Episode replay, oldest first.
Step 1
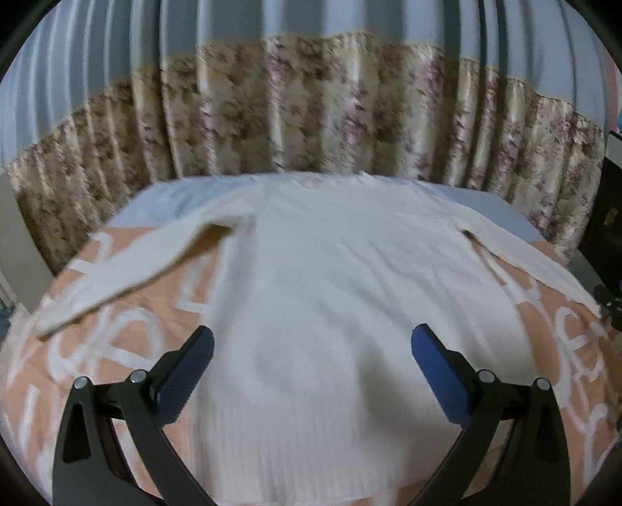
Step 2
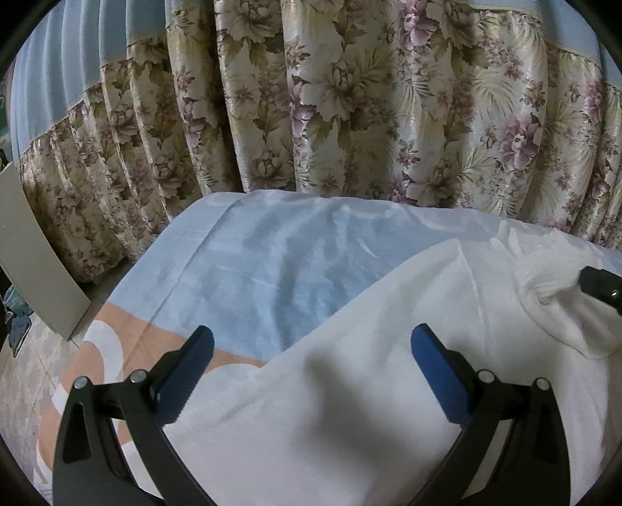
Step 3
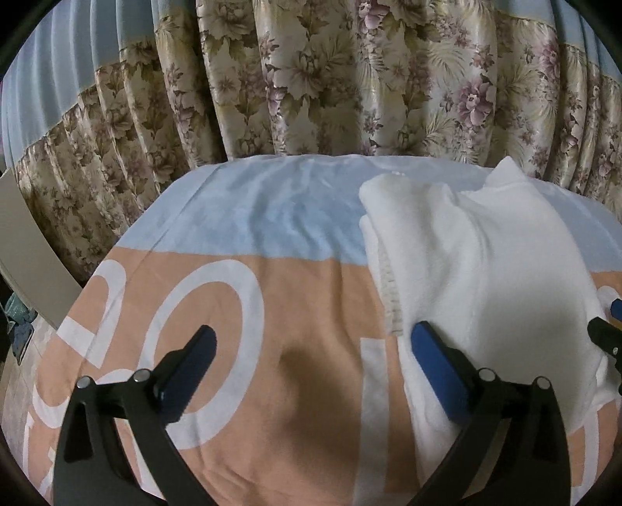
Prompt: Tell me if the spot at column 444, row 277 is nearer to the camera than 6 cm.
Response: No

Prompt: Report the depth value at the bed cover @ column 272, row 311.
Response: 16.3 cm

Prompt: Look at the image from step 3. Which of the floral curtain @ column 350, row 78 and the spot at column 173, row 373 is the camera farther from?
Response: The floral curtain @ column 350, row 78

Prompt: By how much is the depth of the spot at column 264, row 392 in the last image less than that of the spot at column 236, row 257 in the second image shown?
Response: 11.8 cm

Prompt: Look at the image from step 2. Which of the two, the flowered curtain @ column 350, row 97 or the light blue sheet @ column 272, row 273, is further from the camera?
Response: The flowered curtain

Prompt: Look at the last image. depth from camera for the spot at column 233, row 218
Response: 25.3 cm

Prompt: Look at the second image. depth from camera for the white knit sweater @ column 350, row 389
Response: 13.8 cm

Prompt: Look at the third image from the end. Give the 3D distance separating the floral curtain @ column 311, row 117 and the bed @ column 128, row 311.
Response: 72.1 cm

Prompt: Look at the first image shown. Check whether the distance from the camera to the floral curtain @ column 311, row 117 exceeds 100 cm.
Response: No

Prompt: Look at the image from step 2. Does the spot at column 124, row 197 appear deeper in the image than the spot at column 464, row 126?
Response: Yes

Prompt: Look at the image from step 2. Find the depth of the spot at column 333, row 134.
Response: 40.9 cm

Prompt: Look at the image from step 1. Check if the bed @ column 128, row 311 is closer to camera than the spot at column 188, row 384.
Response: No

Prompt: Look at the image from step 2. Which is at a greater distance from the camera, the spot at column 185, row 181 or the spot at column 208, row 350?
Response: The spot at column 185, row 181

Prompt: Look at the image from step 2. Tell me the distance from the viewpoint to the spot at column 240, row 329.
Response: 17.9 cm

